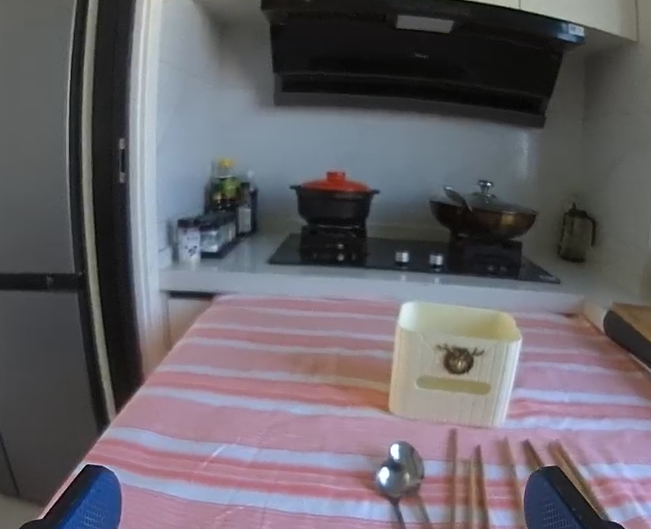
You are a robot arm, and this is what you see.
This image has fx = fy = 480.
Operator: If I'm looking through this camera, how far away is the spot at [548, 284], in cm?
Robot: about 111.7 centimeters
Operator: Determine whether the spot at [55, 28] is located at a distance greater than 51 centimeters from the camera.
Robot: yes
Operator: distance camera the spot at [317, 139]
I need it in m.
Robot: about 1.566 meters
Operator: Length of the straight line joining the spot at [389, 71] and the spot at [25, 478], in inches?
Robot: about 67.2 inches
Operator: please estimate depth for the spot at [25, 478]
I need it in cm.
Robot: about 119.9 centimeters
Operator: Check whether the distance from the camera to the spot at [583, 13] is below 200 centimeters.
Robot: yes
